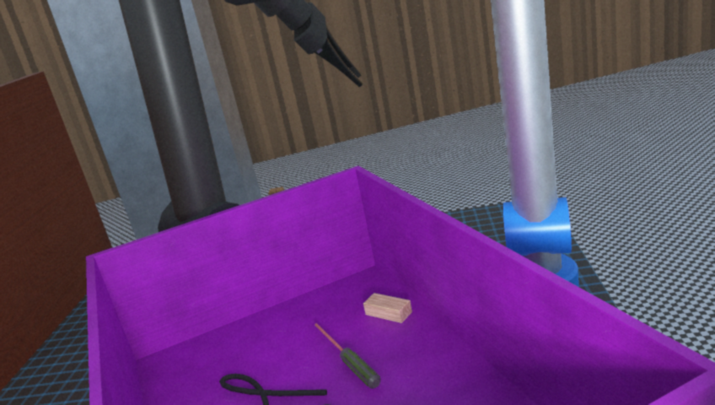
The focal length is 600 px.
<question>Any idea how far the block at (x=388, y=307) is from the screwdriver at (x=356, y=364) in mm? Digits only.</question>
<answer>114</answer>
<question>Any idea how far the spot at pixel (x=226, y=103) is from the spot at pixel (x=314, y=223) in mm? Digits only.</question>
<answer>1795</answer>
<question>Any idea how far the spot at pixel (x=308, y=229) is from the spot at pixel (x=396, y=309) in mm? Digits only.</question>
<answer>189</answer>
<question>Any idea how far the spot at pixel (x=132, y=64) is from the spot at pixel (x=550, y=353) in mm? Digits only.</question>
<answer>2285</answer>
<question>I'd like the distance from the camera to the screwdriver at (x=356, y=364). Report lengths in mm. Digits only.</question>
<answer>713</answer>
